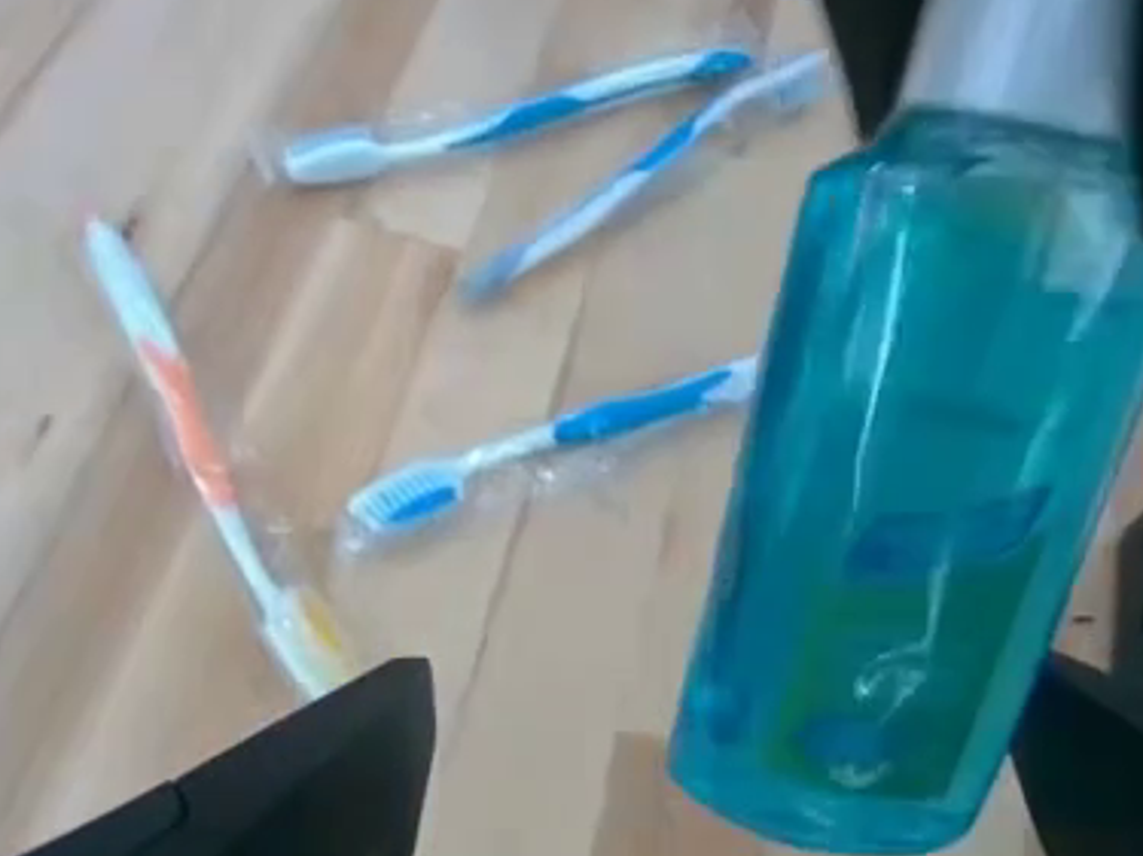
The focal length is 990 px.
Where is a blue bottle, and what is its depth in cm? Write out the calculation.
Position in the image: (925, 501)
Edges: (768, 336), (1118, 453)
Apparent size = √((1118 - 768)² + (453 - 336)²) = 369 px
Actual size ≈ 3.3 cm
Distance = focal length × actual size / apparent size = 990 × 3.3 / 369 = 8.9 cm
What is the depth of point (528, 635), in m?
0.280
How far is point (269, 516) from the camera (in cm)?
28.1
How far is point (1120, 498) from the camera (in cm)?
33.8
